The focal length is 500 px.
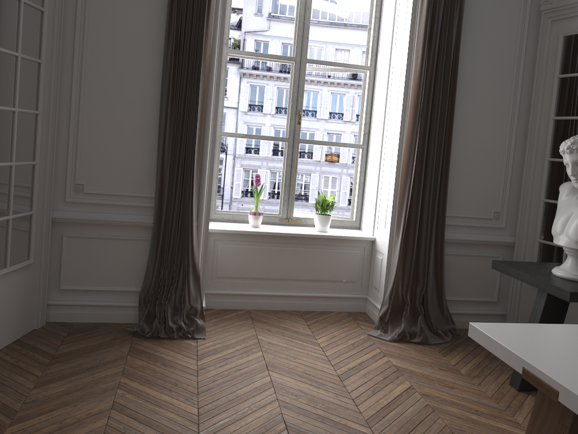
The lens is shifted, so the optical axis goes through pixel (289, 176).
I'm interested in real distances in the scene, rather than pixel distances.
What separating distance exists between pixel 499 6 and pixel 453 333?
2.72 meters

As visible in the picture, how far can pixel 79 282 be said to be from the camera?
369cm

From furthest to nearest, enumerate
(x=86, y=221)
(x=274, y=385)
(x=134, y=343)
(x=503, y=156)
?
(x=503, y=156), (x=86, y=221), (x=134, y=343), (x=274, y=385)

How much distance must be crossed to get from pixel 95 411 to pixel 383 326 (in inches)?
88.5

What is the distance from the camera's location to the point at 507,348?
1867mm

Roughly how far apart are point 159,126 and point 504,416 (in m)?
2.91

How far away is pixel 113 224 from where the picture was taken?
368 centimetres

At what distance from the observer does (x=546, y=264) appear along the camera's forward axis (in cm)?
355

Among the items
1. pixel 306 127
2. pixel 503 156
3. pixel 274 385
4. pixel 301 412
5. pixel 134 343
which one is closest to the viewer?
pixel 301 412

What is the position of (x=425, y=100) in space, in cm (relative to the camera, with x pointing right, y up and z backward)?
(109, 60, -396)

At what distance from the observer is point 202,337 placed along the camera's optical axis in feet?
11.8

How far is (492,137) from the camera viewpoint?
13.9 ft

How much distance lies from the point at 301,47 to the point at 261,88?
9.46ft

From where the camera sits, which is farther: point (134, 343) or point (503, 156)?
point (503, 156)

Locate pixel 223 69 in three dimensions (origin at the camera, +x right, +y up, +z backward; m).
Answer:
(-0.58, 0.94, -4.42)

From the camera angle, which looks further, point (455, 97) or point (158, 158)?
point (455, 97)

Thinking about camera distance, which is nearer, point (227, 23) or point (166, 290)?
point (166, 290)

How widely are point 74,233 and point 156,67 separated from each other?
136 centimetres

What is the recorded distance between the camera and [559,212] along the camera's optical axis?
328 cm

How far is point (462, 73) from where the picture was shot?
4.15m

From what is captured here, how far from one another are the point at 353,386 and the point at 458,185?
6.46ft

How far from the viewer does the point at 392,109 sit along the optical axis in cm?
427

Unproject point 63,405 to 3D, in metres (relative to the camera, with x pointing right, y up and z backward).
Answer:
(-1.16, -1.18, -2.57)
